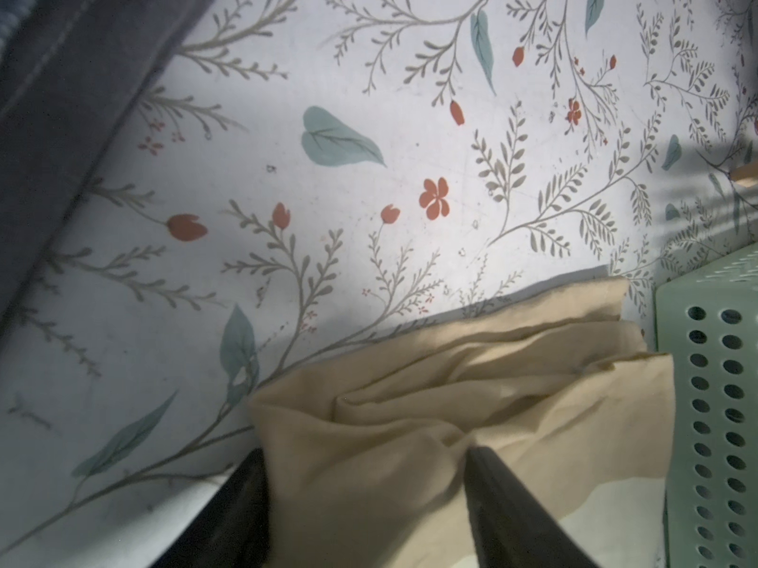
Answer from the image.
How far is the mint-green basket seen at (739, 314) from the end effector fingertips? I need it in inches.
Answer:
9.4
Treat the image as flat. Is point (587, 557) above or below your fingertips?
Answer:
below
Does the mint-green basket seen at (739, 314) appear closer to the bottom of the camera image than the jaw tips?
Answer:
no
